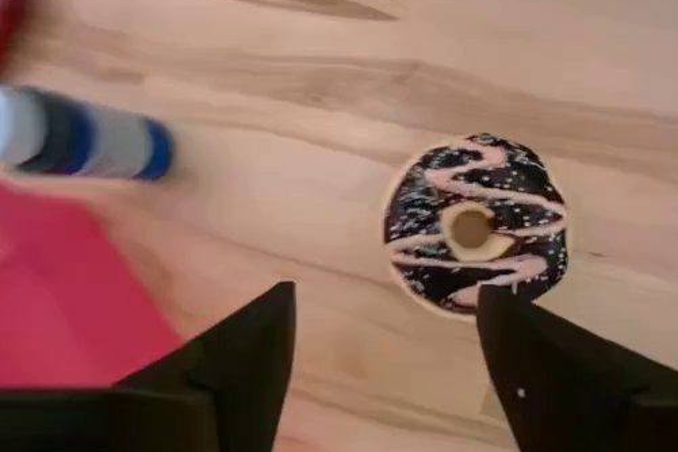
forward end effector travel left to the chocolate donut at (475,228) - 0.074 m
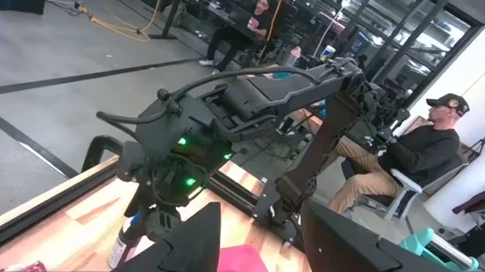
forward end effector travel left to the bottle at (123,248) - 0.270 m
